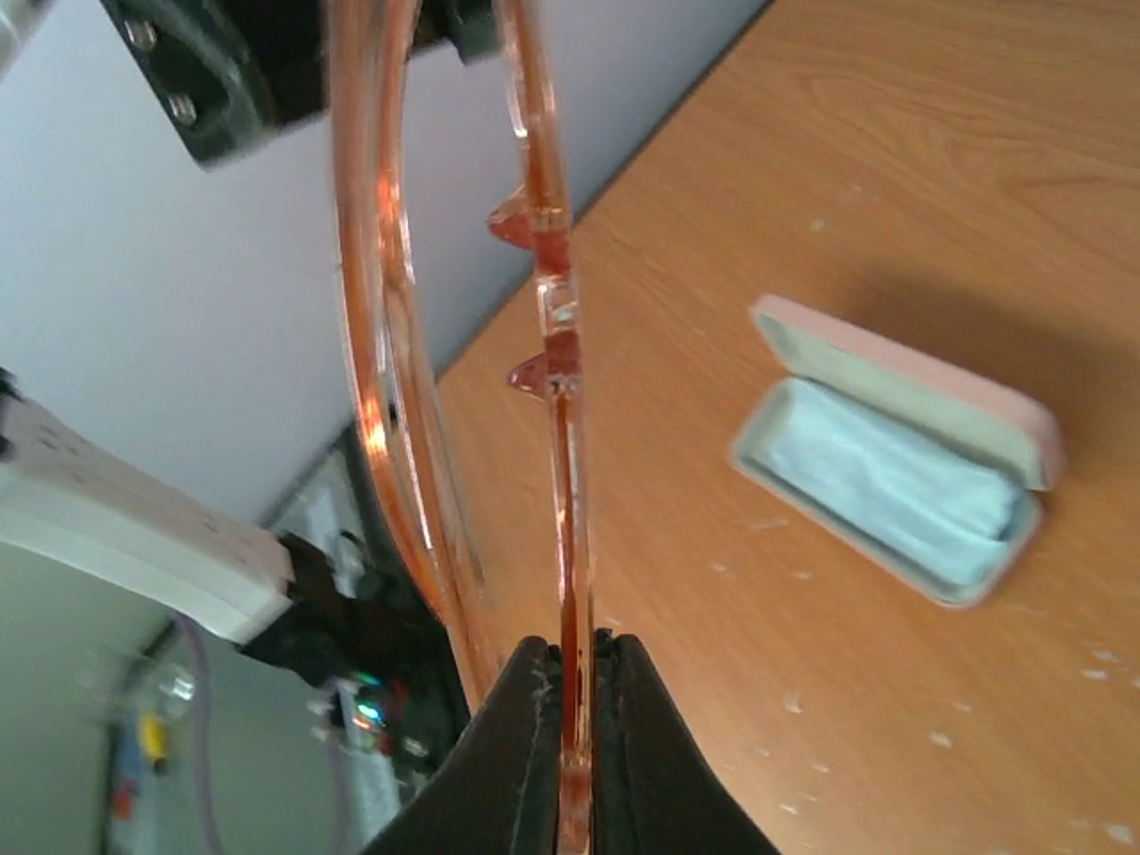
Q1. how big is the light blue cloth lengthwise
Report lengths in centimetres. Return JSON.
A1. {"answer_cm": 13.7}

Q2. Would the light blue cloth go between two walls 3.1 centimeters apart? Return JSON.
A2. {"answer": false}

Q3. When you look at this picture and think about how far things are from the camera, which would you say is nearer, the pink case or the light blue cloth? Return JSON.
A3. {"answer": "pink case"}

